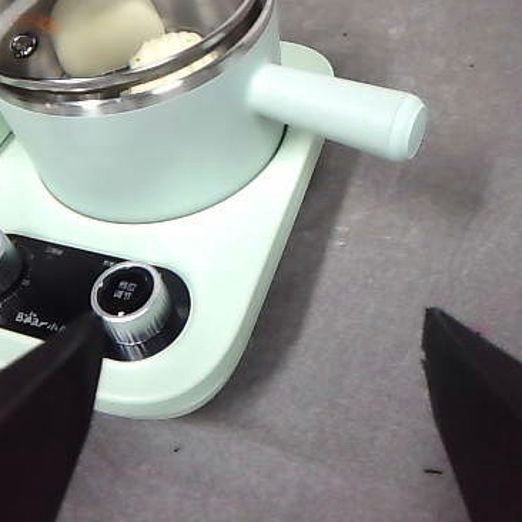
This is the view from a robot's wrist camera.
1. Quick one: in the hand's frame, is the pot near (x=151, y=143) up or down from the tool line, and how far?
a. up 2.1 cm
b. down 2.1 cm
b.
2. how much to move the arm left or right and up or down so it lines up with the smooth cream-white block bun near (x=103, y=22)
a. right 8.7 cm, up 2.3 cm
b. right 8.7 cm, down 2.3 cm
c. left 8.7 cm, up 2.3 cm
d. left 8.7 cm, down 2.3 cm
c.
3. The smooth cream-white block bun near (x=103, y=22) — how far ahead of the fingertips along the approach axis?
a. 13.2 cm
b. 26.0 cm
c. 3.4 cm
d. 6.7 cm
b.
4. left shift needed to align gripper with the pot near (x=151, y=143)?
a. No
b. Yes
b.
